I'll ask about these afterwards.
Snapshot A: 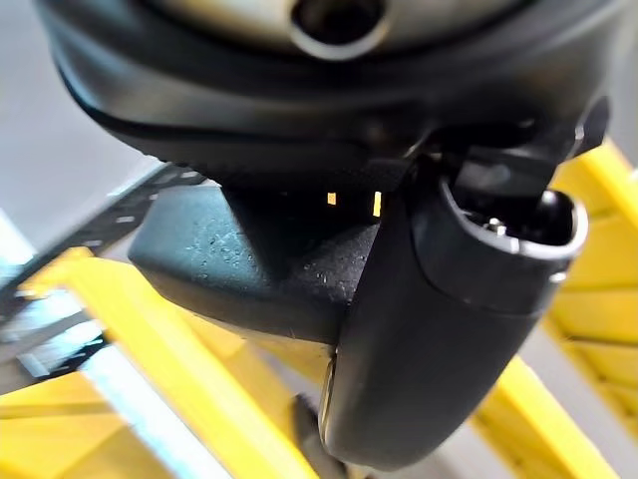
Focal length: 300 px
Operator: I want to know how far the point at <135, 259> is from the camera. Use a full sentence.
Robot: The point at <135, 259> lies at roughly 0.095 m from the camera.
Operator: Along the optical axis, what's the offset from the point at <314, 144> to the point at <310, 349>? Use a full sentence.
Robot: Seen from the camera, the point at <310, 349> lies further off than the point at <314, 144> by about 0.034 m.
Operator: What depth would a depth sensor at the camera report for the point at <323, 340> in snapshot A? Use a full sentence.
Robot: The camera sees the point at <323, 340> in snapshot A at a depth of 0.079 m.
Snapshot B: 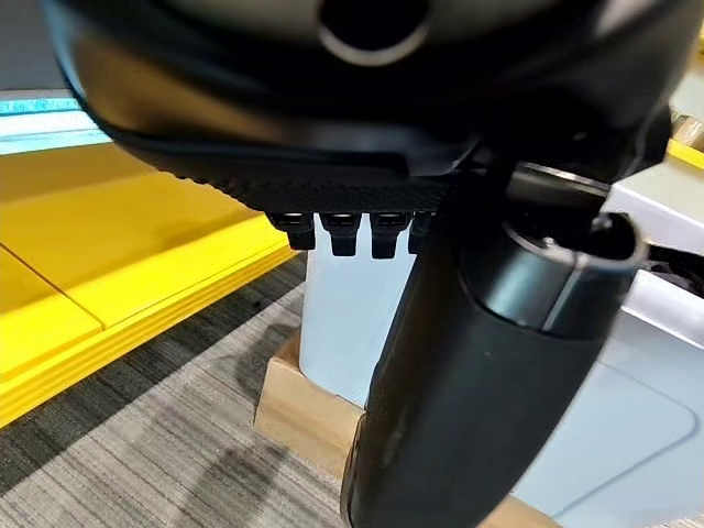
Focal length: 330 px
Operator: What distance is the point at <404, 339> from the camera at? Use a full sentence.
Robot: The estimated depth of the point at <404, 339> from the camera is 0.073 m.
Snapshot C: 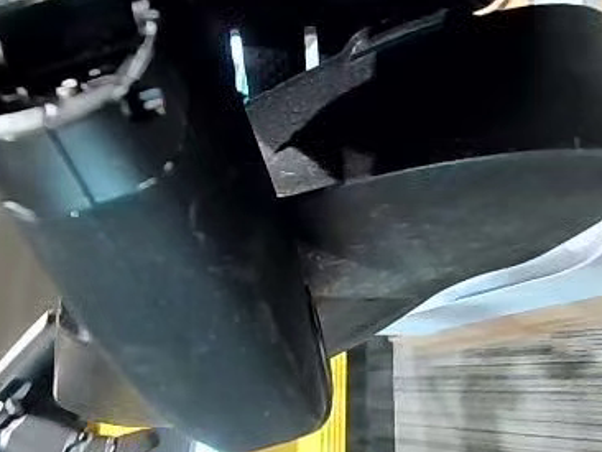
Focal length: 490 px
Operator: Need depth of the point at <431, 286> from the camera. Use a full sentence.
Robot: From where the picture was taken, the point at <431, 286> is about 0.108 m away.
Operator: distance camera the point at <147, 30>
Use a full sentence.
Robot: From where the picture was taken, the point at <147, 30> is about 0.053 m away.
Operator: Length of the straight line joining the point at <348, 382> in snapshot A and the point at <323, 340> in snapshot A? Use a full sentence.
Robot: The segment joining the point at <348, 382> in snapshot A and the point at <323, 340> in snapshot A has a length of 0.012 m.
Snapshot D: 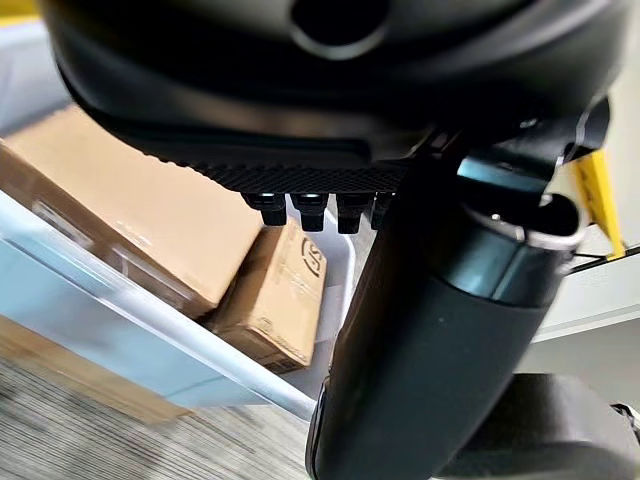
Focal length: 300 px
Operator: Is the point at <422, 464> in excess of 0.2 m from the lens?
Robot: no
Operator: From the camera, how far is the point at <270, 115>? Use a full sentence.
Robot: Along the camera's viewing axis, the point at <270, 115> is 0.051 m out.
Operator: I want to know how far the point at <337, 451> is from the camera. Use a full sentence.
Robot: From where the picture was taken, the point at <337, 451> is about 0.088 m away.
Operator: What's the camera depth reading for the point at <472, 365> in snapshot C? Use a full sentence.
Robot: The estimated depth of the point at <472, 365> in snapshot C from the camera is 0.941 m.
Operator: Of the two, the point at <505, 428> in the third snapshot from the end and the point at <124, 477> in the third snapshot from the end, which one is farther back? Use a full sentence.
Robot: Of the point at <505, 428> in the third snapshot from the end and the point at <124, 477> in the third snapshot from the end, the camera is farther from the point at <124, 477> in the third snapshot from the end.
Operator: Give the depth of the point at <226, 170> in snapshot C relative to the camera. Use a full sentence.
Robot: Relative to the camera, the point at <226, 170> in snapshot C sits at a depth of 0.063 m.
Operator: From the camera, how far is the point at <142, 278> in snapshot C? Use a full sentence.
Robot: The z-distance from the camera to the point at <142, 278> in snapshot C is 0.064 m.
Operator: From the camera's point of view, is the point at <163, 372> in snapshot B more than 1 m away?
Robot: no
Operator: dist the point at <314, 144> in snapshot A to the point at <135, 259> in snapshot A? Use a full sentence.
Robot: The real-world distance between the point at <314, 144> in snapshot A and the point at <135, 259> in snapshot A is approximately 0.075 m.
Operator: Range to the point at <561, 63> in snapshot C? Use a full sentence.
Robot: In camera coordinates, the point at <561, 63> in snapshot C has a depth of 0.086 m.
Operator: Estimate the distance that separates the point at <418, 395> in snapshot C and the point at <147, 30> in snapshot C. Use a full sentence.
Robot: The segment joining the point at <418, 395> in snapshot C and the point at <147, 30> in snapshot C has a length of 1.088 m.
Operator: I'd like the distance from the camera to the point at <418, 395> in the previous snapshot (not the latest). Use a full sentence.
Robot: The distance between the camera and the point at <418, 395> in the previous snapshot (not the latest) comes out to 1.043 m.
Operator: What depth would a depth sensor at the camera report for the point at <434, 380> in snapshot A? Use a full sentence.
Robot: The point at <434, 380> in snapshot A has a depth from the camera of 0.069 m.
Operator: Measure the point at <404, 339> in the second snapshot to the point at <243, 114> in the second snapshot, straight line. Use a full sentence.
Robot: Measured in 3D, the distance from the point at <404, 339> in the second snapshot to the point at <243, 114> in the second snapshot is 0.052 m.
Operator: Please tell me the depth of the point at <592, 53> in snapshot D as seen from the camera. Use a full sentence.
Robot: The point at <592, 53> in snapshot D is at a depth of 0.042 m.
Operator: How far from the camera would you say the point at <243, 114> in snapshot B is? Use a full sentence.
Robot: Measured from the camera, the point at <243, 114> in snapshot B is 0.051 m away.
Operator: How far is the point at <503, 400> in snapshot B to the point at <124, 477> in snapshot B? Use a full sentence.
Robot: The 3D distance between the point at <503, 400> in snapshot B and the point at <124, 477> in snapshot B comes to 0.604 m.
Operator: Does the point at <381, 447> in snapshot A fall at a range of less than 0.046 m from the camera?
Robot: no
